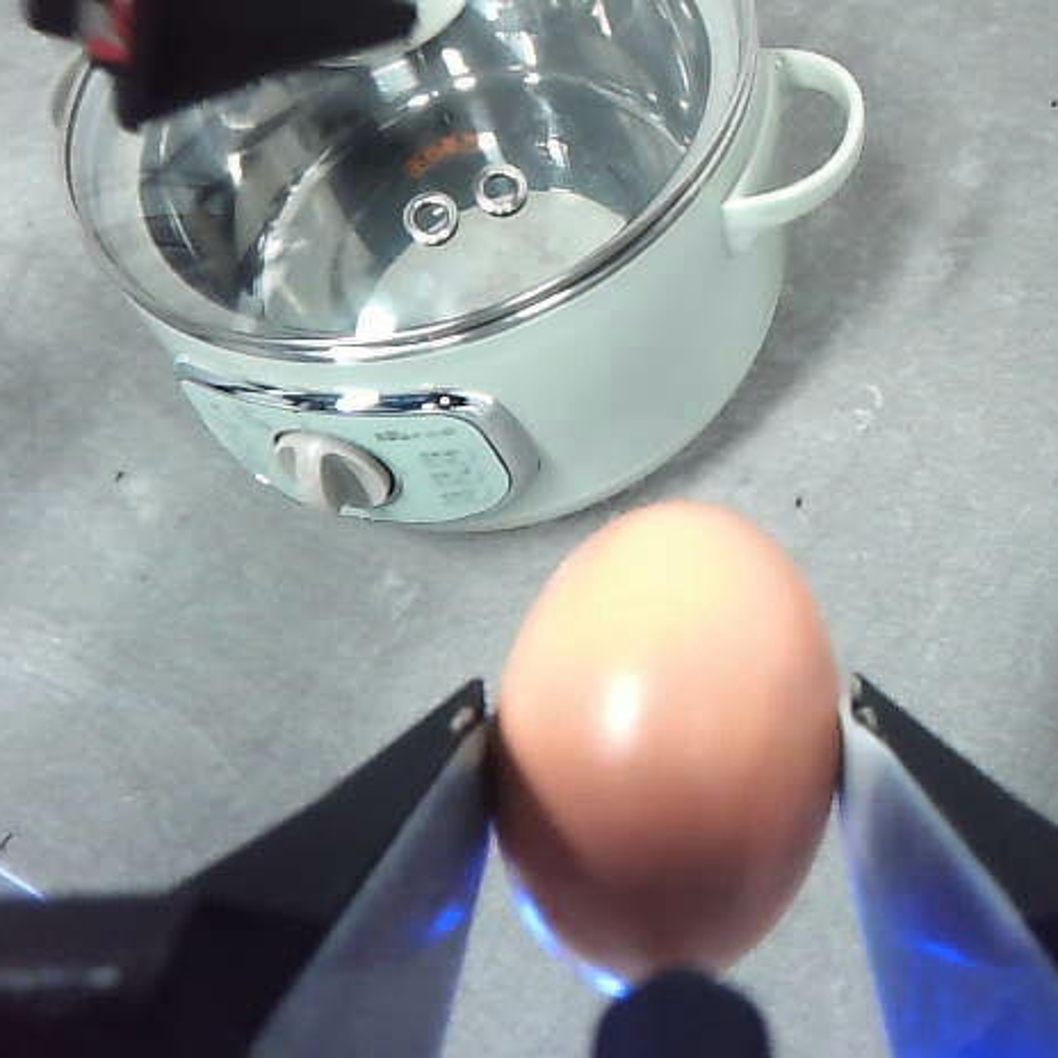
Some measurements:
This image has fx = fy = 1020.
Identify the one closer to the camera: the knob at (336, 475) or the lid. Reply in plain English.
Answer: The knob is closer.
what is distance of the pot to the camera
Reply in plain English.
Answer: About 453 mm.
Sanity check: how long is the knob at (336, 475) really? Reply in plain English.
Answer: It comes to about 39 mm.
